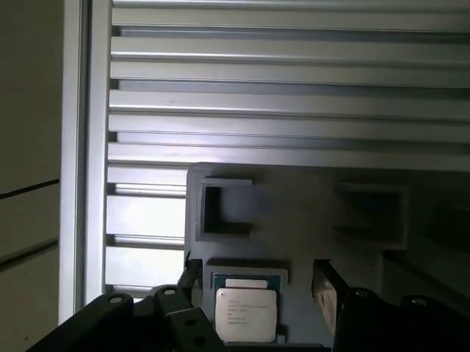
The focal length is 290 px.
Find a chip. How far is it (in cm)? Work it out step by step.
Location: (245, 311)
Edge pixels: (215, 314), (277, 314)
Apparent span = 277 − 215 = 62 px
Physical span ≈ 4.2 cm
Distance = focal length × physical span ÷ apparent span = 290 × 4.2 ÷ 62 = 19.6 cm
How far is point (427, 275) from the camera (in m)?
0.209
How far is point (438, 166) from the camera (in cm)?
21.1
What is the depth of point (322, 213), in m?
0.210
